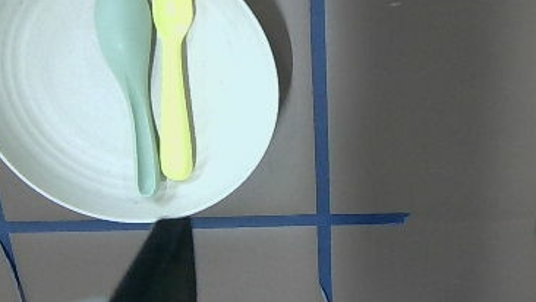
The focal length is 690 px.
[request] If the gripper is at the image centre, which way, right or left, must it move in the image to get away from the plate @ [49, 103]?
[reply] Right
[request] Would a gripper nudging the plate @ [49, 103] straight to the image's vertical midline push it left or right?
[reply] Right
